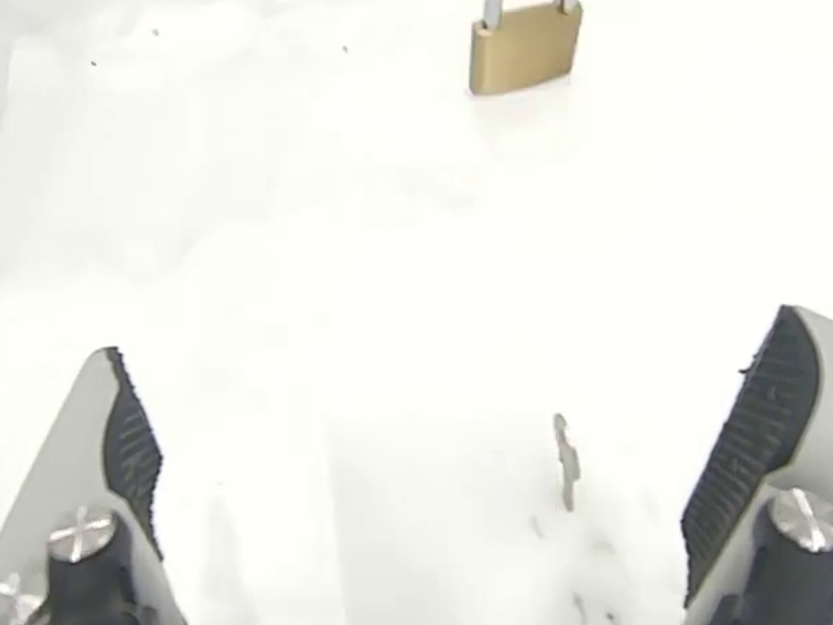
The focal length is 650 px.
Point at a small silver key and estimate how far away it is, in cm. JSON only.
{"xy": [565, 463], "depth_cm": 20.1}
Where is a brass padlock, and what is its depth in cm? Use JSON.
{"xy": [528, 26], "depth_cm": 25.0}
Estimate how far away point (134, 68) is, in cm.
29.5
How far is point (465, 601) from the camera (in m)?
0.18
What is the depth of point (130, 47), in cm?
30.2
